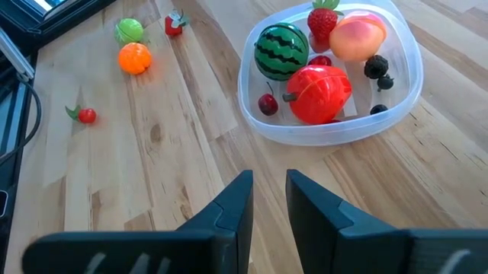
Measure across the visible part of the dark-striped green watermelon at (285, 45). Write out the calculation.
Physical size ≈ 6.3 cm
Edges: (258, 68), (302, 32)
Size in the image = √((302 − 258)² + (68 − 32)²) = 57 px
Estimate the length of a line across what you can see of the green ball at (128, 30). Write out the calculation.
Physical size ≈ 5.3 cm
Edges: (114, 33), (142, 28)
Size in the image = √((142 − 114)² + (33 − 28)²) = 28 px
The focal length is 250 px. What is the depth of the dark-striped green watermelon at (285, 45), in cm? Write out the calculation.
Distance from the camera = focal length × physical size ÷ size in the image = 250 × 6.3 ÷ 57 = 27.6 cm
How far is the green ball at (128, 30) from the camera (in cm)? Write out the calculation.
Distance from the camera = focal length × physical size ÷ size in the image = 250 × 5.3 ÷ 28 = 47.3 cm
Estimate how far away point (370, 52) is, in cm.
26.4
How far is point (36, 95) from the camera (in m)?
0.509
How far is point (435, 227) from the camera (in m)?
0.200
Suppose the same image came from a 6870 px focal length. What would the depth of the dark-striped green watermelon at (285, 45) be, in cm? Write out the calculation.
Distance from the camera = focal length × physical size ÷ size in the image = 6870 × 6.3 ÷ 57 = 759.3 cm
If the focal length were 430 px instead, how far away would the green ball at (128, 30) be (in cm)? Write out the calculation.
Distance from the camera = focal length × physical size ÷ size in the image = 430 × 5.3 ÷ 28 = 81.4 cm
